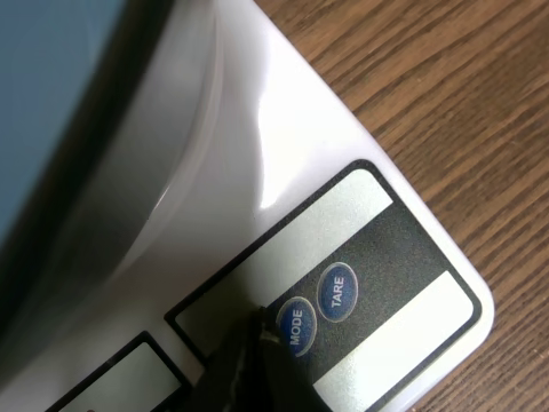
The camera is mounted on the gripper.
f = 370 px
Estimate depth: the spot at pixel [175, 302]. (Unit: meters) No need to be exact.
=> That's 0.10m.
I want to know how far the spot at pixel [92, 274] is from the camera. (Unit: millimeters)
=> The spot at pixel [92, 274] sits about 96mm away.
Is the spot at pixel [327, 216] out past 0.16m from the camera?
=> no
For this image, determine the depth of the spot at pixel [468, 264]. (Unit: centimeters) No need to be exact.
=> Somewhere near 10cm.
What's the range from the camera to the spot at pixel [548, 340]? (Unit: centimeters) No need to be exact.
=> It's about 12cm away.
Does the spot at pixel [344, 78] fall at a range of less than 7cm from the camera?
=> no
